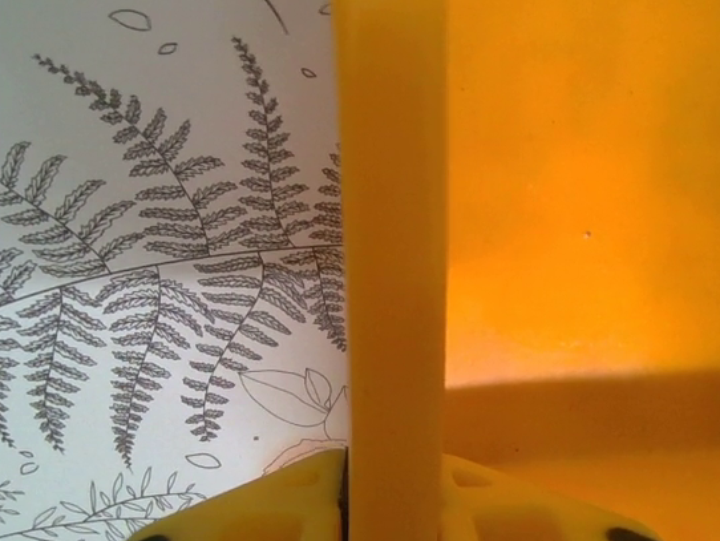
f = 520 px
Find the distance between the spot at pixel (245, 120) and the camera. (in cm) It's roughly 12.1 centimeters from the lens.
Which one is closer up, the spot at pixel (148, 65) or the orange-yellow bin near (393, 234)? The orange-yellow bin near (393, 234) sits closer.
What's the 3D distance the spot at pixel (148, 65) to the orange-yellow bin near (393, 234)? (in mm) Estimated: 92 millimeters.
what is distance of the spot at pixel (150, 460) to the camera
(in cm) 14.0 centimeters from the camera.
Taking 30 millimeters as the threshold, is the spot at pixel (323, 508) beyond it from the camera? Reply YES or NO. YES
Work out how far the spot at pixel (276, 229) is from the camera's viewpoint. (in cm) Close to 12.7 centimeters.
